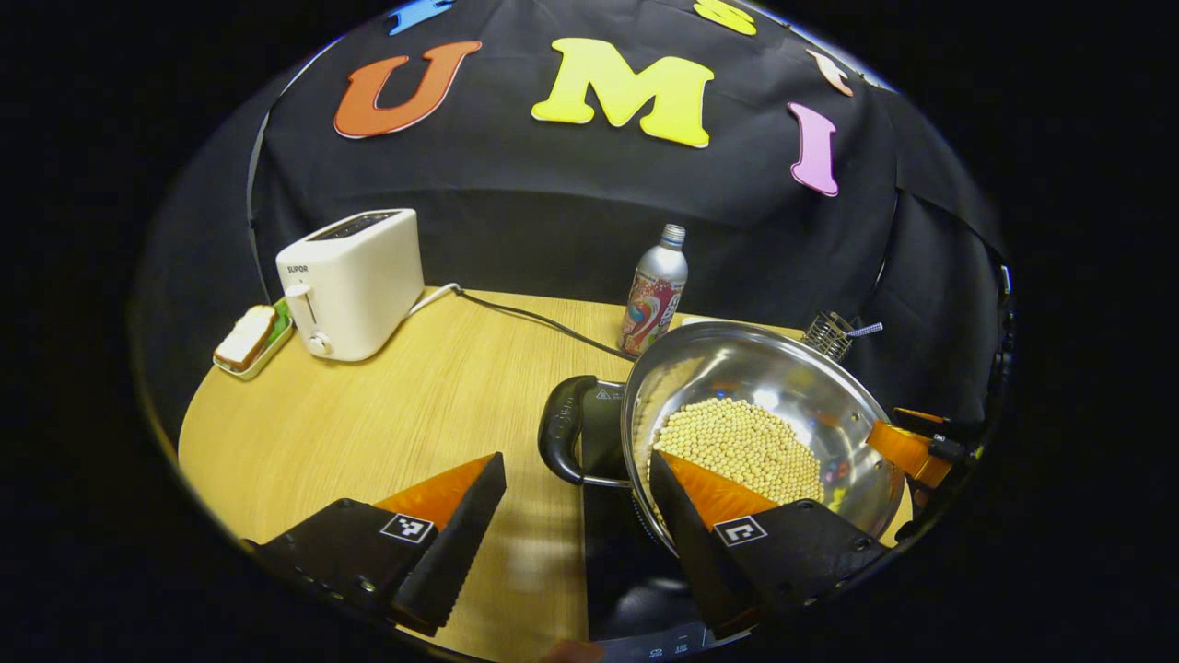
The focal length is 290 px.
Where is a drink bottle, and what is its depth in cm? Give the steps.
Pixel: (656, 296)
Opposite edges: (632, 282), (680, 299)
Span in pixels = √((680 - 632)² + (299 - 282)²) = 51 px
Physical span ≈ 5.9 cm
Distance = focal length · physical span / span in pixels = 290 · 5.9 / 51 = 33.5 cm
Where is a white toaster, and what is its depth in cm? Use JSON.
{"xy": [355, 281], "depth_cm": 22.9}
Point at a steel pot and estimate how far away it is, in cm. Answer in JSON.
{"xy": [765, 361], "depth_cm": 24.8}
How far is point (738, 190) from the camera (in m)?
0.480
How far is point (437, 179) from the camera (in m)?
0.420
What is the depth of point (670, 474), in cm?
11.6
